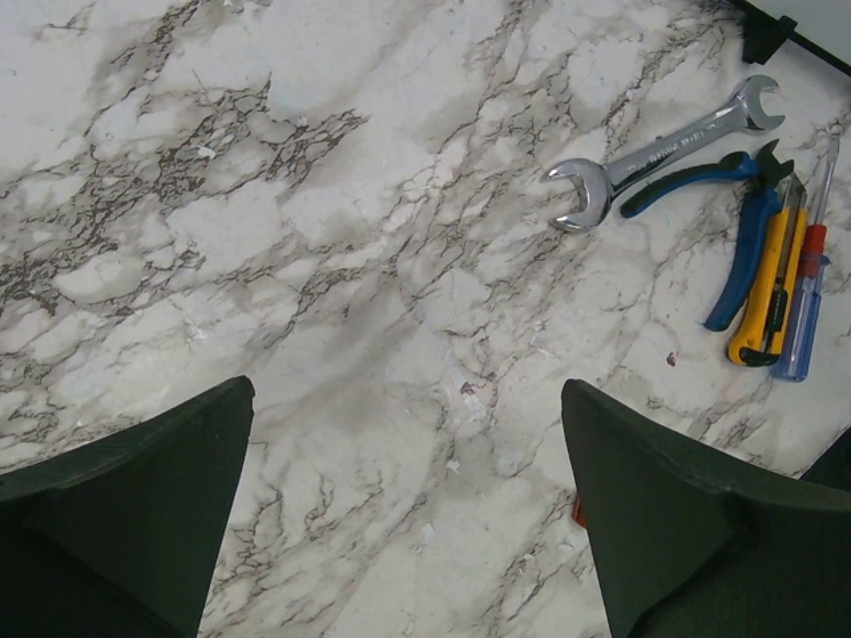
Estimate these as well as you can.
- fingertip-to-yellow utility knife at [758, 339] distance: 31.8 centimeters
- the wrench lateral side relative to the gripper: right
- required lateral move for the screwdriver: right
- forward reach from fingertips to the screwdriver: 13.5 centimeters
